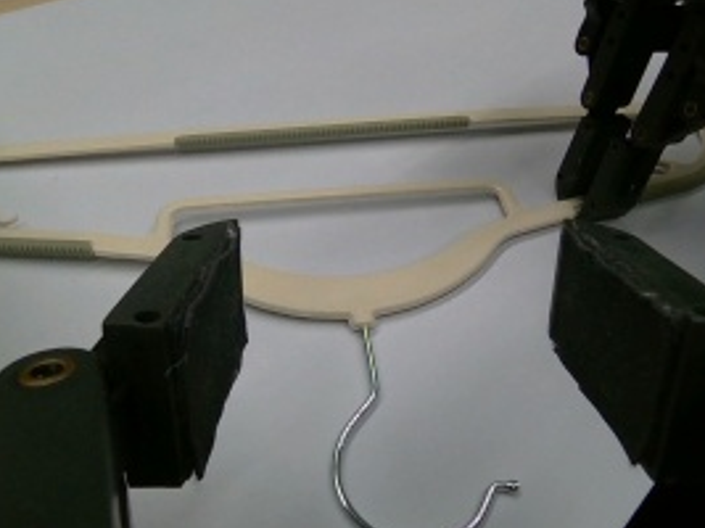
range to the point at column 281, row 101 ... 0.332 m
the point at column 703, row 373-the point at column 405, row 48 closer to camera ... the point at column 703, row 373
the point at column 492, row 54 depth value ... 0.384 m
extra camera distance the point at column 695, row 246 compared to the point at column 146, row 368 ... 0.170 m
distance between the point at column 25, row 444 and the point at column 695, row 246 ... 0.263 m
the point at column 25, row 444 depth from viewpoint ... 0.062 m
